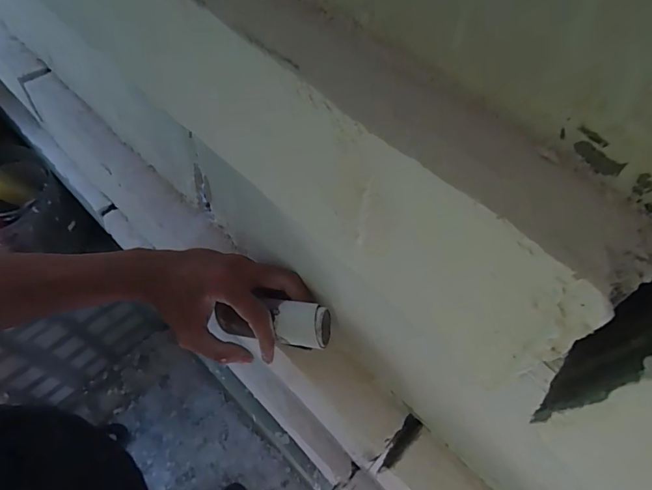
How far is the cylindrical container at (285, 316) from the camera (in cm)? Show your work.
Edge pixels: (214, 305), (330, 328)
Actual size ≈ 10.0 cm
Size in the image = √((330 - 214)² + (328 - 305)²) = 118 px
Focal length ≈ 410 px
Distance from the camera = focal length · actual size / size in the image = 410 · 10.0 / 118 = 34.7 cm
